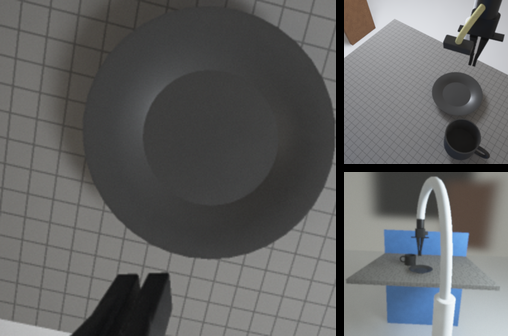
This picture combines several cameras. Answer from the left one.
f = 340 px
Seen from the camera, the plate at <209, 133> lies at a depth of 9 inches.
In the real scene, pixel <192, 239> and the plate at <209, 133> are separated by 3 inches, point to point.
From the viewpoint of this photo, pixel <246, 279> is 10 inches away.
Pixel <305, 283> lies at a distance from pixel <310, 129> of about 5 inches.
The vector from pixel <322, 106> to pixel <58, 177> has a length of 8 inches.
